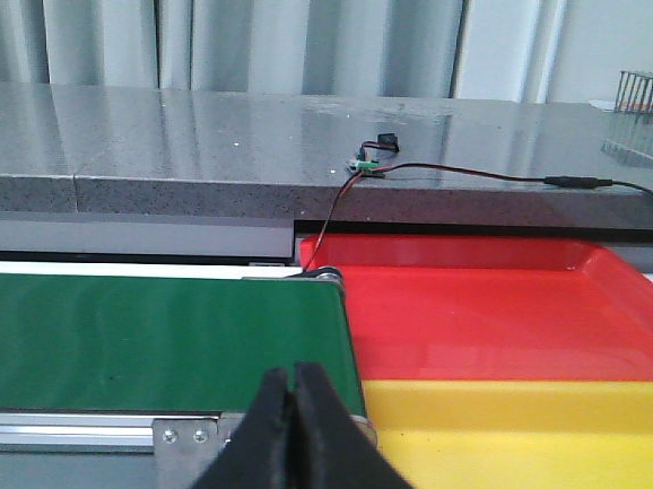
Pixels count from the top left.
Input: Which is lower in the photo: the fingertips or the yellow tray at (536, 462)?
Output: The yellow tray at (536, 462).
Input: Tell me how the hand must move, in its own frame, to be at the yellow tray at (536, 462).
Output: Right by 0.151 meters, down by 0.173 meters and forward by 0.188 meters.
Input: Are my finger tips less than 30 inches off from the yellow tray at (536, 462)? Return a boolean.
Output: True
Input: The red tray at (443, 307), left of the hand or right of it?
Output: Right.
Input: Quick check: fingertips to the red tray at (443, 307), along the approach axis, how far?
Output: 0.381 meters.
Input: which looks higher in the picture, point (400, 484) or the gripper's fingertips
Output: The gripper's fingertips.
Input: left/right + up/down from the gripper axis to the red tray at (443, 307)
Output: Right by 0.141 meters and down by 0.158 meters.
